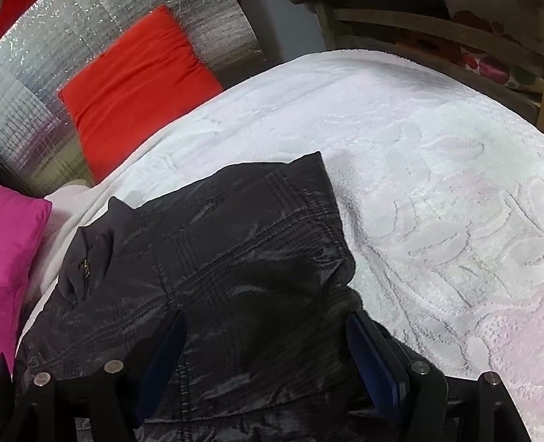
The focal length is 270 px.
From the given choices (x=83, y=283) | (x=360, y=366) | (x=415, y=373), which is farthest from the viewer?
(x=83, y=283)

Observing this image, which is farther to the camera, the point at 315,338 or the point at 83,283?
the point at 83,283

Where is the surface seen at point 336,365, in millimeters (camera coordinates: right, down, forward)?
(29, 64, 106)

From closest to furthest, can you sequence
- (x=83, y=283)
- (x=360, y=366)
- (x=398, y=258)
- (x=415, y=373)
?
(x=415, y=373)
(x=360, y=366)
(x=398, y=258)
(x=83, y=283)

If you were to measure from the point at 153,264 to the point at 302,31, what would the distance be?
82.4 centimetres

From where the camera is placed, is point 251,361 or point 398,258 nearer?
point 251,361

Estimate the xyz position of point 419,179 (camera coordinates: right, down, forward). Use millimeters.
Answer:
(117, -34, 190)

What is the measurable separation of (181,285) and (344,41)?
2.892 feet

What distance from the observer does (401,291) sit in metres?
0.15

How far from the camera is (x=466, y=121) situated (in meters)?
0.21

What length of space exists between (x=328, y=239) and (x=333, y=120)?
0.18 meters

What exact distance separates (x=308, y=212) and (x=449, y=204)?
10.7cm

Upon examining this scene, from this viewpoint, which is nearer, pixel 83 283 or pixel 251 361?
pixel 251 361

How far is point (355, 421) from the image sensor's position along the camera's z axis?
97 mm

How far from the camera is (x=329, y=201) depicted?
17.4 cm

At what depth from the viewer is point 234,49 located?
0.65 m

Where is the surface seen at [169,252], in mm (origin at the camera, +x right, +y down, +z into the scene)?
(-86, 26, 215)

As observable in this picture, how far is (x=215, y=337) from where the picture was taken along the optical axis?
14.5cm

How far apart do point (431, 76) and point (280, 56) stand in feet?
1.91

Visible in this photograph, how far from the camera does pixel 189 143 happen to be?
37.8 cm

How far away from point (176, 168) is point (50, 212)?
0.23 m

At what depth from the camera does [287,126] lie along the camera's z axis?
310 mm

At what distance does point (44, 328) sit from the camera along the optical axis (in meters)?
0.24
